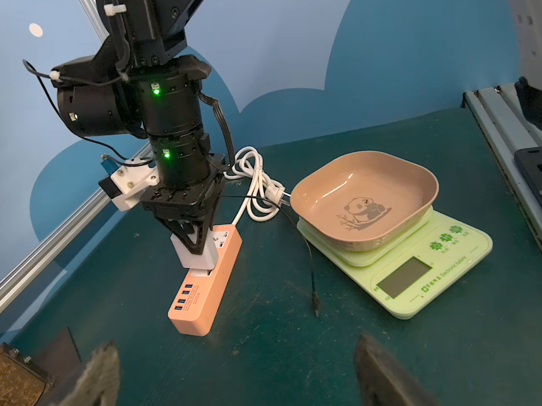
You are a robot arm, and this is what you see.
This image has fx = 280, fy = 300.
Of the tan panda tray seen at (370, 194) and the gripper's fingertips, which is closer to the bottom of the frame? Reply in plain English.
The gripper's fingertips are closer to the bottom edge than the tan panda tray seen at (370, 194).
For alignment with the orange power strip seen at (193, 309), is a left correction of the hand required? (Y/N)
Y.
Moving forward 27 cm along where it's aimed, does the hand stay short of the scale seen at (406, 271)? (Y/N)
N.
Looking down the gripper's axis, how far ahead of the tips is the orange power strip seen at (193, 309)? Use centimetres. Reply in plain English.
Looking down the gripper's axis, the fingertips are behind the orange power strip seen at (193, 309) by 17.2 cm.
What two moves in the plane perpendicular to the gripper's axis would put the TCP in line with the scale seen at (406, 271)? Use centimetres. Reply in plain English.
The sideways and vertical offset from the gripper's axis to the scale seen at (406, 271) is 17.6 cm to the right and 11.9 cm down.
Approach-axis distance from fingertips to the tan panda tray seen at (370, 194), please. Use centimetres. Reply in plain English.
The tan panda tray seen at (370, 194) lies ahead of the gripper tips, along the gripper axis, by 25.4 cm.
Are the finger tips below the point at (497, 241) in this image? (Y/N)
Y.
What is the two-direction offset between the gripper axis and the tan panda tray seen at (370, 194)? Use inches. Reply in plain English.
To center the tan panda tray seen at (370, 194) on the tool axis, the gripper moves 6.9 in to the right and 3.5 in down.
